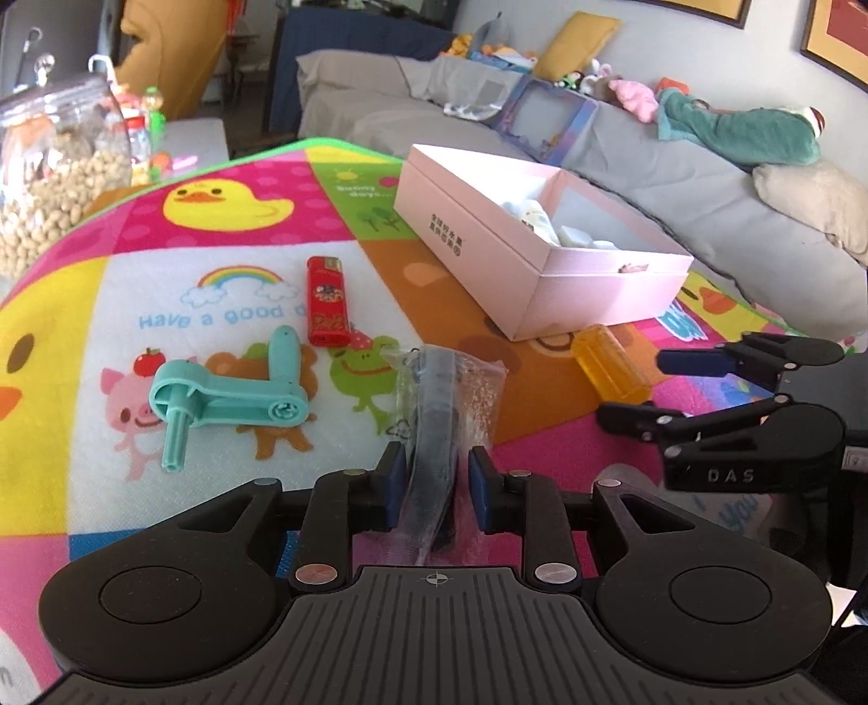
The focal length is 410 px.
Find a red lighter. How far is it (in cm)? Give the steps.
Pixel: (326, 301)
Edges: (306, 302), (346, 300)
Size in the image = sqrt((346 - 306)**2 + (302 - 300)**2) = 40 px
Real size ~ 2.3 cm
Distance from the camera = focal length * real size / size in the image = 410 * 2.3 / 40 = 23.6 cm
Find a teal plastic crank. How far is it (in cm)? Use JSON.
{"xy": [228, 399], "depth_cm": 15.9}
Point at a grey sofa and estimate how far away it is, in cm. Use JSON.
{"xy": [678, 179], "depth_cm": 88.6}
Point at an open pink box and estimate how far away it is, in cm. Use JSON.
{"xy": [521, 255], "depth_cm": 23.5}
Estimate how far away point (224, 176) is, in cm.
35.5
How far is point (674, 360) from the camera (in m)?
0.235
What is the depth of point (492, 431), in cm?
19.6
